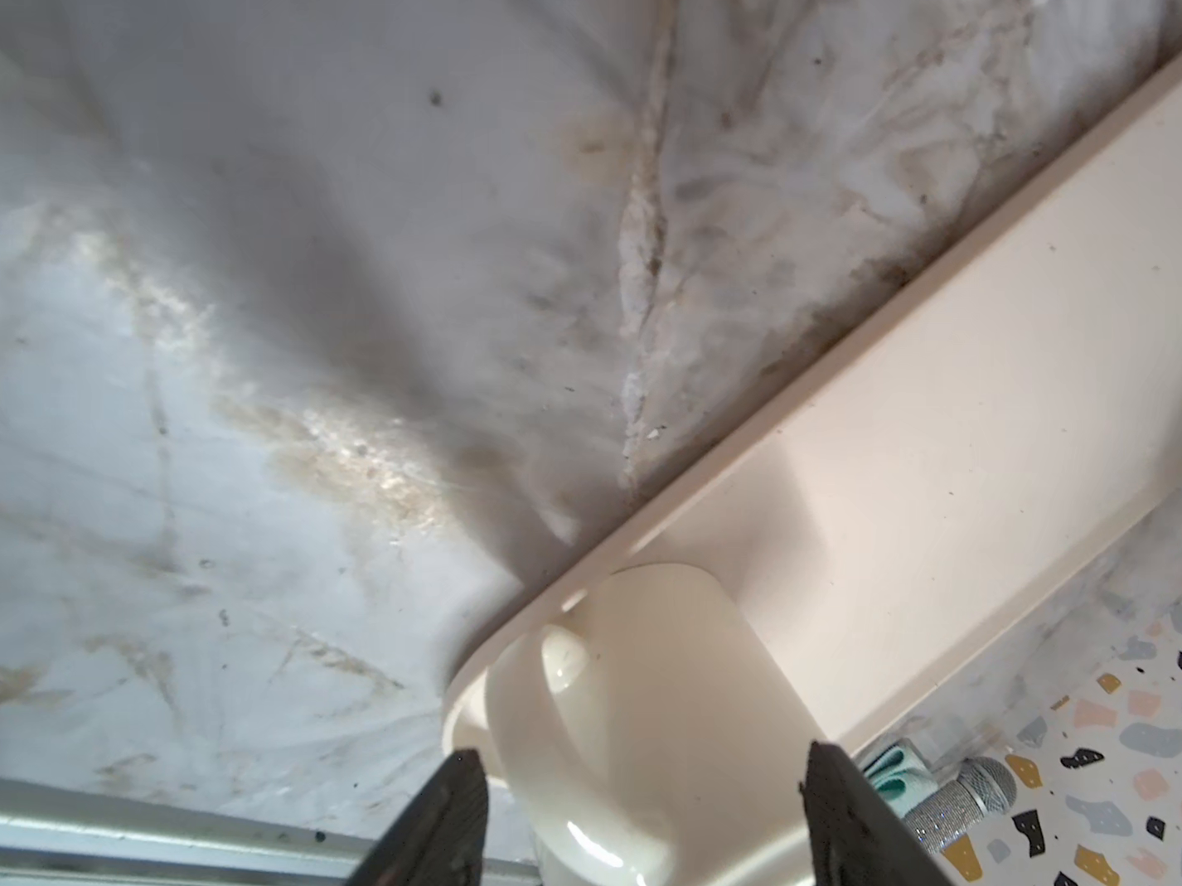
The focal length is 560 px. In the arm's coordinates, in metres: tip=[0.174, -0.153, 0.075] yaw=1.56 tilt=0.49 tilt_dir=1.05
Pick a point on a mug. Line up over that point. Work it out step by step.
Mug: at (663, 818)
Spot straight below the gripper: (528, 508)
Gap right in the picture ≈ 0.005 m
Gap up in the picture ≈ -0.030 m
Picture right, in the arm's axes = (cos(yaw), sin(yaw)) = (cos(1.56), sin(1.56)) = (0.011, 1.000)
Picture up, in the arm's axes = (-sin(yaw), cos(yaw)) = (-1.000, 0.011)
Move = gap right × picture right + gap up × picture up = 0.005 × (0.011, 1.000) + (-0.030) × (-1.000, 0.011) = (0.030, 0.005) m
Goal = tip + move = (0.174, -0.153) + (0.030, 0.005) = (0.204, -0.148) m
Distance to move = √(0.030² + 0.005²) = 0.030 m
Lined up before moving (within 0.02 m)? 0.030 ≥ 0.02, so no
